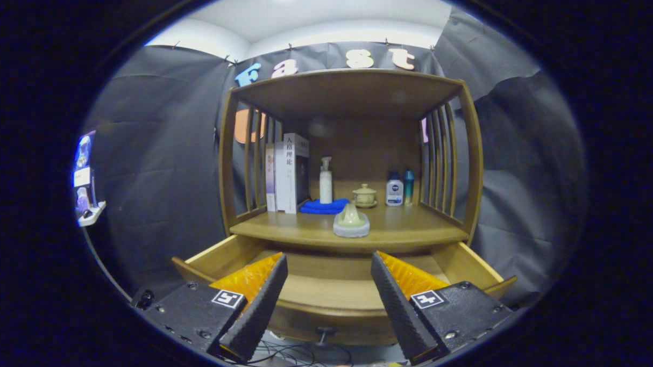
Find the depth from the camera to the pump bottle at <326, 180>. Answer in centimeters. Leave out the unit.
60.3

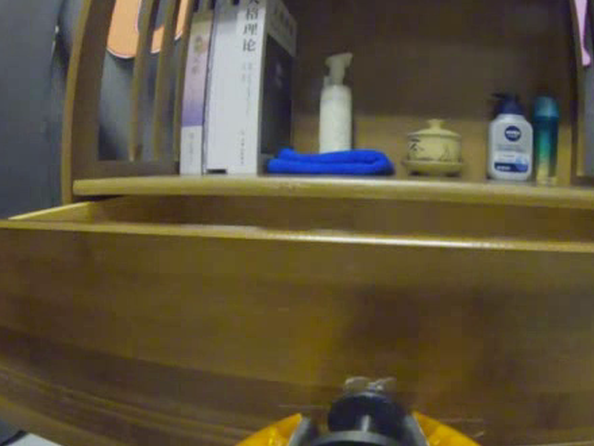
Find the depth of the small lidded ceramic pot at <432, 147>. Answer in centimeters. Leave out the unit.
52.1

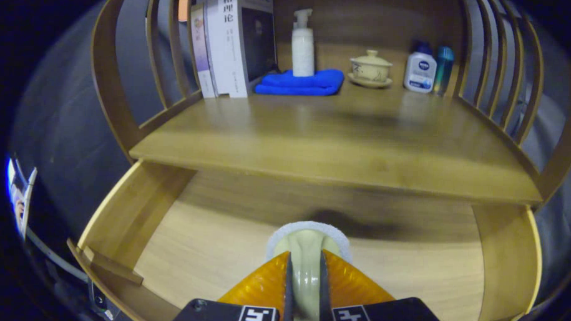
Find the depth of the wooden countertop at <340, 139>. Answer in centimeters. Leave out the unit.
18.2

